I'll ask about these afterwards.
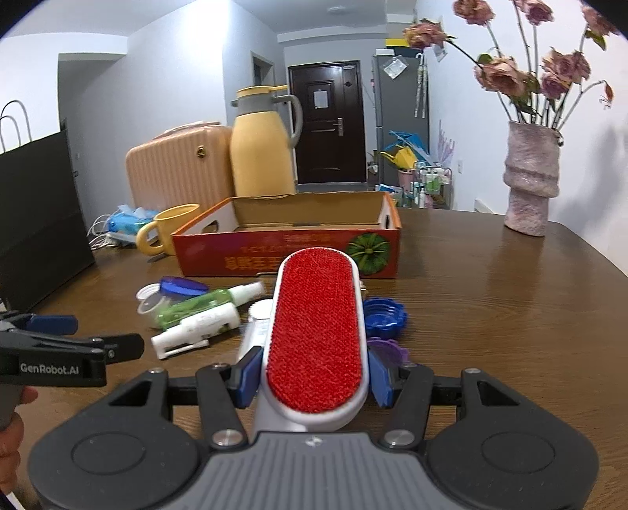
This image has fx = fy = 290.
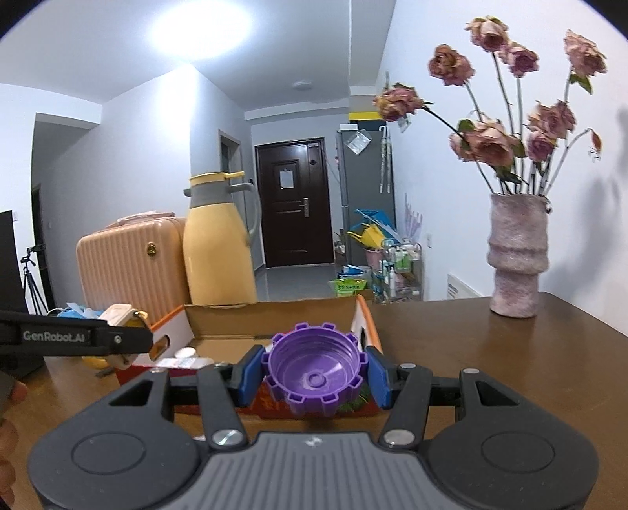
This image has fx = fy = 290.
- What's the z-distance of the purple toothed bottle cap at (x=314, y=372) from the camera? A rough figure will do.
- Approximately 14 centimeters
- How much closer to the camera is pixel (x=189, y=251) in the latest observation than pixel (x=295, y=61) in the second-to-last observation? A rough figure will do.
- 321 centimeters
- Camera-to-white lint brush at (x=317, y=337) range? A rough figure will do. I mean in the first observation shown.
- Approximately 13 centimeters
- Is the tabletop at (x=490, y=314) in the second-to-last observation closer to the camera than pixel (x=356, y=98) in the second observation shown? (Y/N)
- Y
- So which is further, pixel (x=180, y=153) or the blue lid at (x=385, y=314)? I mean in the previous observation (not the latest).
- Pixel (x=180, y=153)
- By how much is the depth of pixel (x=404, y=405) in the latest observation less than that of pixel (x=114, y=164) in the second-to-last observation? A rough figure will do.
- 278 centimeters
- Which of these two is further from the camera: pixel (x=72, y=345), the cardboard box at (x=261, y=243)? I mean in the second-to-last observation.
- The cardboard box at (x=261, y=243)
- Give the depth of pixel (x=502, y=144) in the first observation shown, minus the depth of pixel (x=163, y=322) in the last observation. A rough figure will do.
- 54 centimeters
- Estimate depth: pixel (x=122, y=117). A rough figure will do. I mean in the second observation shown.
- Approximately 240 centimeters
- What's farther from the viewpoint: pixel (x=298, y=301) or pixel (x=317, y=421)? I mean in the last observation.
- Pixel (x=298, y=301)
